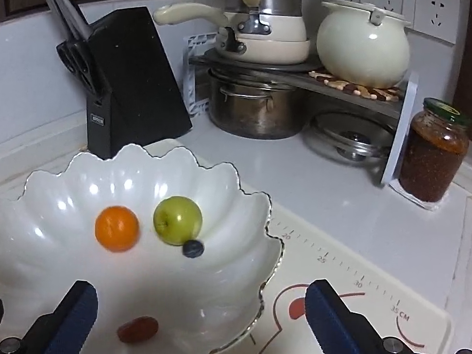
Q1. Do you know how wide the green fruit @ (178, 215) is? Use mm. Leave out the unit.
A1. 49

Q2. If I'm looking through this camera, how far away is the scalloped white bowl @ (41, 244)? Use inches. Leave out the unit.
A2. 11.5

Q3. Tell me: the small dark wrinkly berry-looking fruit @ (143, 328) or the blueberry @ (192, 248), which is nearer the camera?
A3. small dark wrinkly berry-looking fruit

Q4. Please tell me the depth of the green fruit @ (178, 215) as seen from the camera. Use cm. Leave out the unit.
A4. 28.5

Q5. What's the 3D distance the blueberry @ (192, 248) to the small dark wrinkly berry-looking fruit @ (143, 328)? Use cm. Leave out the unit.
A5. 9.5

